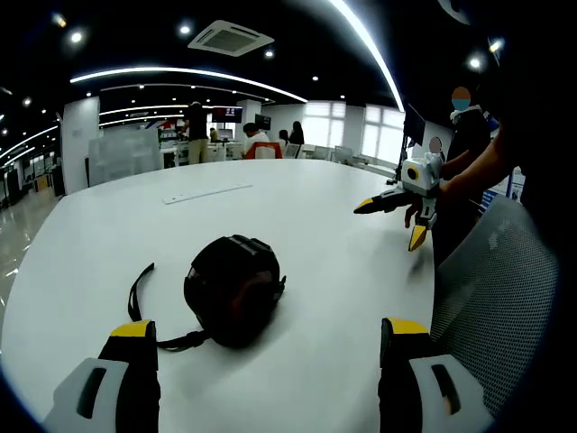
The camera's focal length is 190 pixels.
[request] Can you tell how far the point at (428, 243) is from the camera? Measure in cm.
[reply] 35.4 cm
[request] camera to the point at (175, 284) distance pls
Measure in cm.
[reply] 20.9 cm
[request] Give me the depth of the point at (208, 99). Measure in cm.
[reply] 514.0 cm
